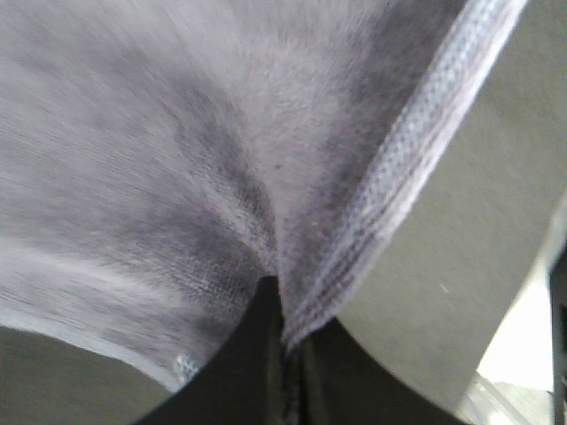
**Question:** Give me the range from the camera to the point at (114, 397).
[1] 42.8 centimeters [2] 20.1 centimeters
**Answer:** 2

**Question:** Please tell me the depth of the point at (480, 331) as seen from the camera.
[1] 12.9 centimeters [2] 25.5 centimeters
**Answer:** 2

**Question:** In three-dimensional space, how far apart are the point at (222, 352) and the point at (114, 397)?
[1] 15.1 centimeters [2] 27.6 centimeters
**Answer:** 1

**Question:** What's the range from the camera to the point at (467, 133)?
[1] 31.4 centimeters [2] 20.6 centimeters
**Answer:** 2

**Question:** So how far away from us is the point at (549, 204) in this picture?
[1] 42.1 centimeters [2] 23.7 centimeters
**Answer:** 2

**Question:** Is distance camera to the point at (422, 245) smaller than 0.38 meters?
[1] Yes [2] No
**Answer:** 1

